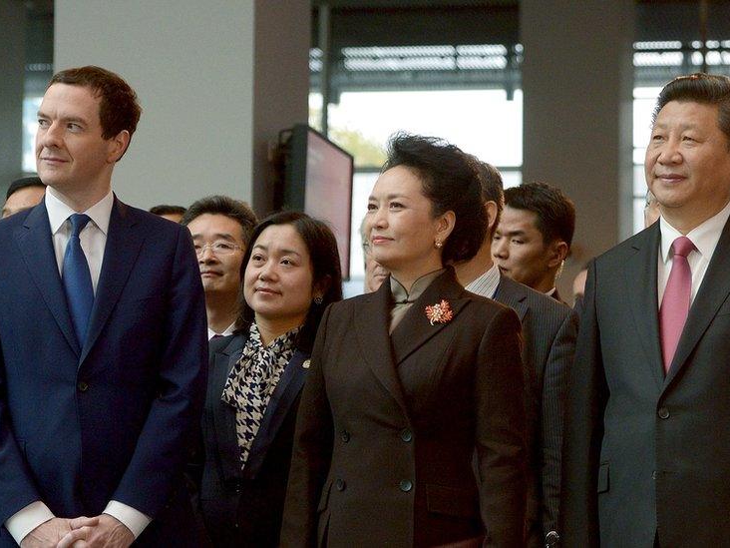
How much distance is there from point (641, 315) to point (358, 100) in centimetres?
953

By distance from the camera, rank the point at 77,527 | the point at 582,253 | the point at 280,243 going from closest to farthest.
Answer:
the point at 77,527, the point at 280,243, the point at 582,253

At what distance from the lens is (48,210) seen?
105 inches

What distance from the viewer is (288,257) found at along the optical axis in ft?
10.7

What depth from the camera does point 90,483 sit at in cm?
251

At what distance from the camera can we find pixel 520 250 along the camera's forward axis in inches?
151

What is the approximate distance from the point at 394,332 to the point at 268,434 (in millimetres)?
612

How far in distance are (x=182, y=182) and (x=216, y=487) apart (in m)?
2.97

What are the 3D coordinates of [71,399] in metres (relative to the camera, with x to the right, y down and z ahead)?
(-0.61, 0.26, 2.50)

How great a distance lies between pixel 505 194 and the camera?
12.9ft

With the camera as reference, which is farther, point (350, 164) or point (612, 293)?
point (350, 164)

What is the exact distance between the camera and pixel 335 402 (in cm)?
256

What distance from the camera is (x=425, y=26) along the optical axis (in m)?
12.1

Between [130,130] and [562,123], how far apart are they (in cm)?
808

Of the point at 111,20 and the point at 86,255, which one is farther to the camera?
the point at 111,20

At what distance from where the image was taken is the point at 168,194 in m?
5.81

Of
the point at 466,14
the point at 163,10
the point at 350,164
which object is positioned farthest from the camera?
the point at 466,14

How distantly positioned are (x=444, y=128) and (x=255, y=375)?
875 cm

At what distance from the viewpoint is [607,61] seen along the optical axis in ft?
34.2

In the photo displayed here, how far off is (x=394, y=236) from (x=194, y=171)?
10.9ft

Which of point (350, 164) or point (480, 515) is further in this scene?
point (350, 164)

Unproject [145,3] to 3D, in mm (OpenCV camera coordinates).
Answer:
(-1072, -1318, 5857)

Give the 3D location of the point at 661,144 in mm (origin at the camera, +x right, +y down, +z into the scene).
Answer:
(647, -283, 2584)
